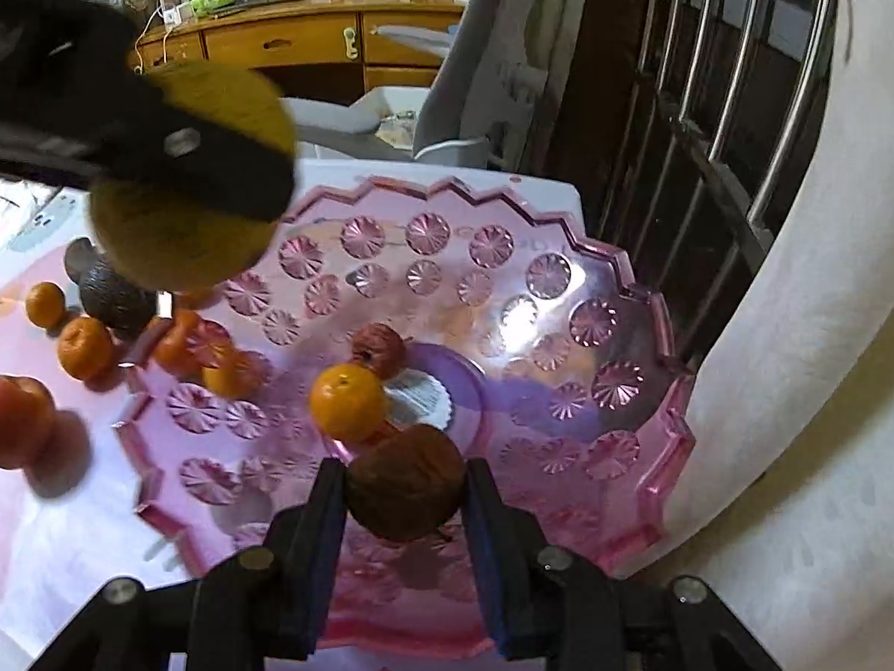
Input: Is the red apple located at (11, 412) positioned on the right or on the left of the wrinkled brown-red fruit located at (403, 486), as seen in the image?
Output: Left.
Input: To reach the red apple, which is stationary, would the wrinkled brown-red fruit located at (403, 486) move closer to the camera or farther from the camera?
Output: Farther.
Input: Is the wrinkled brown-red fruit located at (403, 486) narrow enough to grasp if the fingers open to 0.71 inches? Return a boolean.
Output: False
